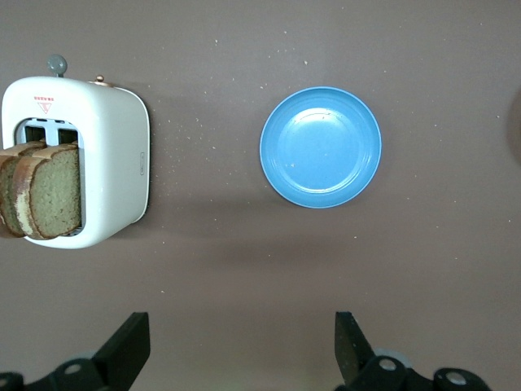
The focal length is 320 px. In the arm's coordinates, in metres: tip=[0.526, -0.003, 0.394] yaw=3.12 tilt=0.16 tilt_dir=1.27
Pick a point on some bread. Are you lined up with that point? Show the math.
Bread: pixel (45, 178)
Going straight down, the gripper lands at: (267, 180)
Offset right in the picture ≈ -0.242 m
Offset up in the picture ≈ 0.042 m
Picture right, in the arm's axes = (cos(yaw), sin(yaw)) = (cos(3.12), sin(3.12)) = (-1.000, 0.022)
Picture up, in the arm's axes = (-sin(yaw), cos(yaw)) = (-0.022, -1.000)
Move = offset right × picture right + offset up × picture up = -0.242 × (-1.000, 0.022) + 0.042 × (-0.022, -1.000) = (0.241, -0.047) m
Target = tip + move = (0.526, -0.003) + (0.241, -0.047) = (0.767, -0.050) m
Length of the move = √(0.241² + (-0.047)²) = 0.246 m
Lined up (within 0.02 m)? 0.246 ≥ 0.02, so no
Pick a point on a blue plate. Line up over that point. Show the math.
Blue plate: pixel (321, 140)
Going straight down, the gripper lands at: (267, 180)
Offset right in the picture ≈ 0.091 m
Offset up in the picture ≈ 0.064 m
Picture right, in the arm's axes = (cos(yaw), sin(yaw)) = (cos(3.12), sin(3.12)) = (-1.000, 0.022)
Picture up, in the arm's axes = (-sin(yaw), cos(yaw)) = (-0.022, -1.000)
Move = offset right × picture right + offset up × picture up = 0.091 × (-1.000, 0.022) + 0.064 × (-0.022, -1.000) = (-0.092, -0.062) m
Target = tip + move = (0.526, -0.003) + (-0.092, -0.062) = (0.434, -0.065) m
Length of the move = √((-0.092)² + (-0.062)²) = 0.111 m
Lined up already (within 0.02 m)? 0.111 ≥ 0.02, so no
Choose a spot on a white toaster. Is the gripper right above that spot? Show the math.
White toaster: pixel (62, 110)
Going straight down, the gripper lands at: (267, 180)
Offset right in the picture ≈ -0.244 m
Offset up in the picture ≈ 0.117 m
Picture right, in the arm's axes = (cos(yaw), sin(yaw)) = (cos(3.12), sin(3.12)) = (-1.000, 0.022)
Picture up, in the arm's axes = (-sin(yaw), cos(yaw)) = (-0.022, -1.000)
Move = offset right × picture right + offset up × picture up = -0.244 × (-1.000, 0.022) + 0.117 × (-0.022, -1.000) = (0.241, -0.122) m
Target = tip + move = (0.526, -0.003) + (0.241, -0.122) = (0.767, -0.125) m
Length of the move = √(0.241² + (-0.122)²) = 0.270 m
Lined up (within 0.02 m)? 0.270 ≥ 0.02, so no
